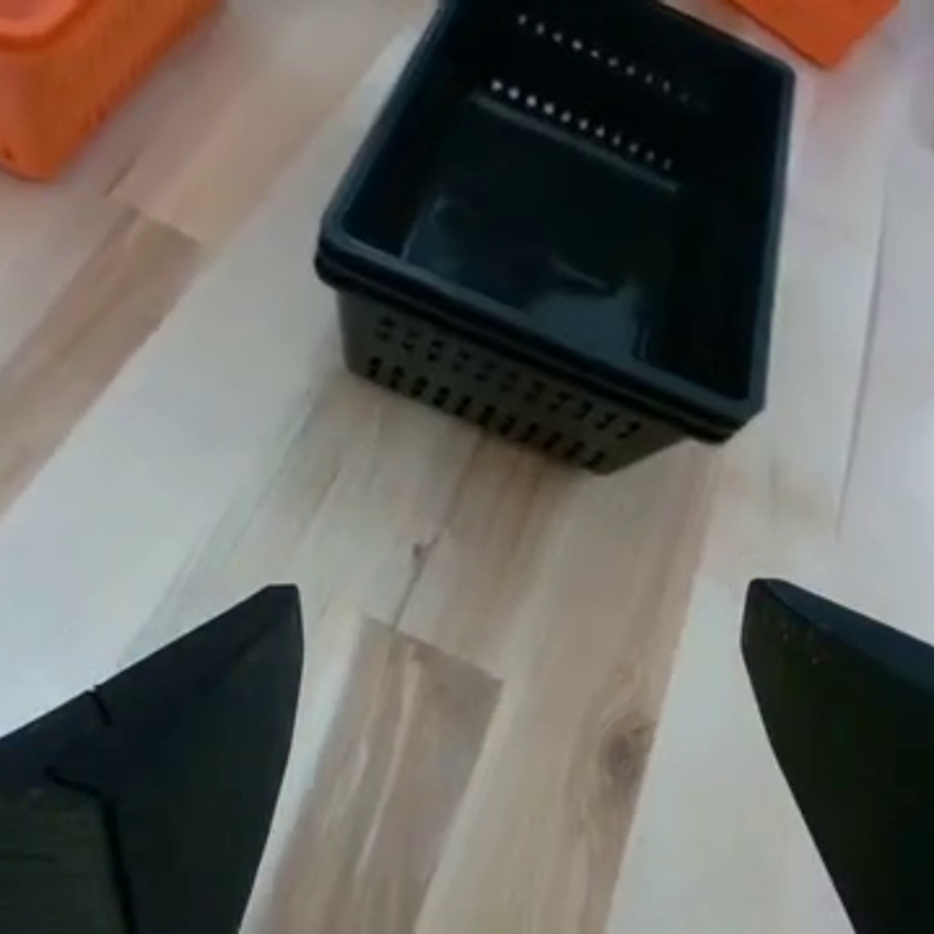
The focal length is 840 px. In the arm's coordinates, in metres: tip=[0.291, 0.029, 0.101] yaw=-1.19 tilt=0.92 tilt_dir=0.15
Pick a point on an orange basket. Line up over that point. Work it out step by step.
Orange basket: at (3, 73)
Going straight down, the gripper lands at: (357, 780)
Offset right in the picture ≈ -0.108 m
Offset up in the picture ≈ 0.152 m
Picture right, in the arm's axes = (cos(yaw), sin(yaw)) = (cos(-1.19), sin(-1.19)) = (0.372, -0.928)
Picture up, in the arm's axes = (-sin(yaw), cos(yaw)) = (0.928, 0.372)
Move = offset right × picture right + offset up × picture up = -0.108 × (0.372, -0.928) + 0.152 × (0.928, 0.372) = (0.101, 0.157) m
Goal = tip + move = (0.291, 0.029) + (0.101, 0.157) = (0.392, 0.186) m
Distance to move = √(0.101² + 0.157²) = 0.187 m
Already lined up (within 0.02 m)? 0.187 ≥ 0.02, so no
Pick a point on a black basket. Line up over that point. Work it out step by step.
Black basket: at (551, 242)
Going straight down, the gripper lands at: (357, 780)
Offset right in the picture ≈ 0.054 m
Offset up in the picture ≈ 0.175 m
Picture right, in the arm's axes = (cos(yaw), sin(yaw)) = (cos(-1.19), sin(-1.19)) = (0.372, -0.928)
Picture up, in the arm's axes = (-sin(yaw), cos(yaw)) = (0.928, 0.372)
Move = offset right × picture right + offset up × picture up = 0.054 × (0.372, -0.928) + 0.175 × (0.928, 0.372) = (0.182, 0.015) m
Goal = tip + move = (0.291, 0.029) + (0.182, 0.015) = (0.473, 0.044) m
Distance to move = √(0.182² + 0.015²) = 0.183 m
Already lined up (within 0.02 m)? 0.183 ≥ 0.02, so no
